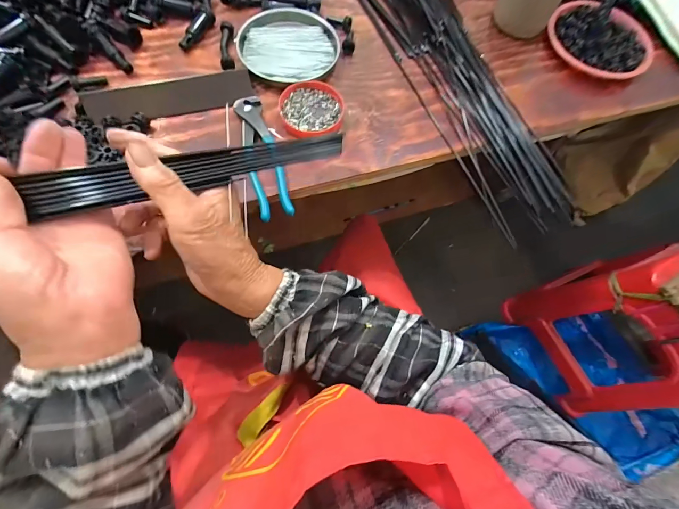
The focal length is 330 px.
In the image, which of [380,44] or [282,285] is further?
[380,44]

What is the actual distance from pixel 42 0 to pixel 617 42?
823 millimetres

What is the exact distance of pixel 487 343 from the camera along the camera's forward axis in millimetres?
1098

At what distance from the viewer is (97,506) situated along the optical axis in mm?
199

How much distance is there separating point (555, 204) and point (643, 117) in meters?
1.057

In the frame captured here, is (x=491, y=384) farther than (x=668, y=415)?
No

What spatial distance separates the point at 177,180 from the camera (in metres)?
0.234

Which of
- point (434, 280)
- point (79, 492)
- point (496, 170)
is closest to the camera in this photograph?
point (79, 492)

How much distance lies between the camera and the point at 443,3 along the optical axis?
0.507 meters

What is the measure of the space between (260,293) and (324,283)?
0.170 feet

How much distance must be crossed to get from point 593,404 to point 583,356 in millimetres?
195

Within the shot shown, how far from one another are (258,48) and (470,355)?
18.54 inches

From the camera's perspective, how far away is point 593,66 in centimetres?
49.7

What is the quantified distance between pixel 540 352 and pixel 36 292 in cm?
119.2

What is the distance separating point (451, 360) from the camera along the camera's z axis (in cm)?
28.2

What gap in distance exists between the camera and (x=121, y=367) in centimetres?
20.8

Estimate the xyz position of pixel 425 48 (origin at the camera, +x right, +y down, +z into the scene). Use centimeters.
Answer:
(12.7, -30.2, 48.5)

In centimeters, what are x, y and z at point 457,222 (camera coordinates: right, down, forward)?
(46.2, -12.4, 127.9)

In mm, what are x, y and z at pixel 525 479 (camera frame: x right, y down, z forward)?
(92, 111, 160)

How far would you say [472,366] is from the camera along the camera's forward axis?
11.04 inches

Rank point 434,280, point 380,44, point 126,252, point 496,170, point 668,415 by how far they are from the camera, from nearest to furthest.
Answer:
point 126,252 < point 496,170 < point 380,44 < point 668,415 < point 434,280

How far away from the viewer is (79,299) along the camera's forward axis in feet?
0.635

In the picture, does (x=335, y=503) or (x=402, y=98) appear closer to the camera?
(x=335, y=503)
